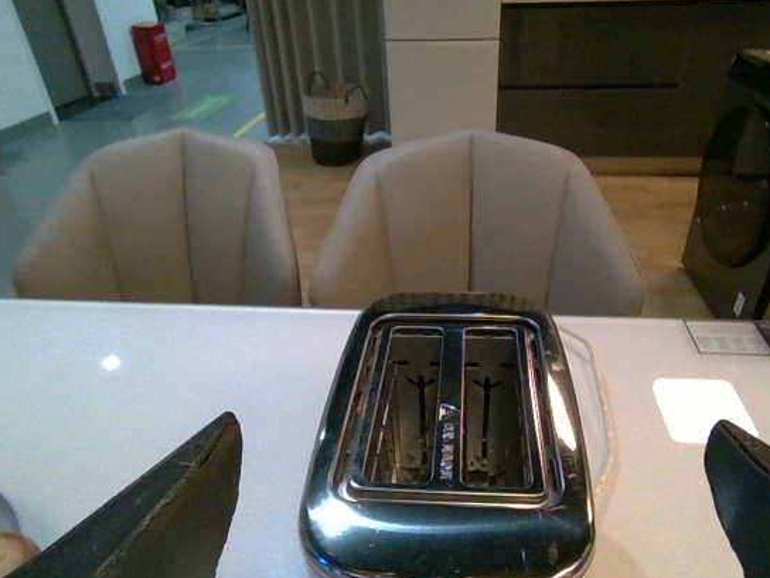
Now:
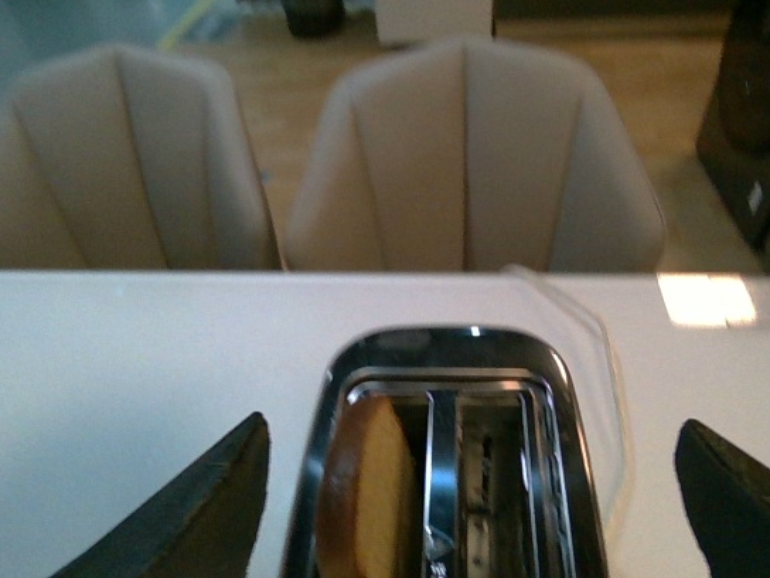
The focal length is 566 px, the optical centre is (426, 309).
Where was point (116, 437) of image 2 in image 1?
[153, 422]
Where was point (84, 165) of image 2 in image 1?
[139, 222]
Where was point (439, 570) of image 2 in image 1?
[448, 428]
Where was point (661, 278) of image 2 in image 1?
[640, 319]
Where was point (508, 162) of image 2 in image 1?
[507, 229]
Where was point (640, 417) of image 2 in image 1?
[623, 419]
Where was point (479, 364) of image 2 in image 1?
[480, 312]
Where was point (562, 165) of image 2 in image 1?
[553, 232]
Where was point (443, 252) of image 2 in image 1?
hidden
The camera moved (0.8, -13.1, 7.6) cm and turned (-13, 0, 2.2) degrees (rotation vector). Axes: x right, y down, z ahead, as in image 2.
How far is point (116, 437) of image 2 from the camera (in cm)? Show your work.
In image 1: (153, 422)
Lens distortion: small
Corrected for the turn = (153, 422) rotated by (13, 0, -2.2) degrees = (161, 302)
Shift in y = 302 − 437 = -135 px
Pixels from centre = 302 − 309 = -7 px
Depth = (focal length × move down − pixels from centre × move ahead) / shift = (566 × (-13.1) − (-7) × 7.6) / (-135) = (-7414.6 − (-53.2)) / (-135) = -7361.4 / (-135) = 54.5 cm
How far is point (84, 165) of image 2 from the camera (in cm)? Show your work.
In image 1: (139, 222)
Lens distortion: small
Corrected for the turn = (139, 222) rotated by (13, 0, -2.2) degrees = (115, 96)
Shift in y = 96 − 165 = -69 px
Pixels from centre = 96 − 309 = -213 px
Depth = (focal length × move down − pixels from centre × move ahead) / shift = (566 × (-13.1) − (-213) × 7.6) / (-69) = (-7414.6 − (-1618.8)) / (-69) = -5795.8 / (-69) = 84.0 cm
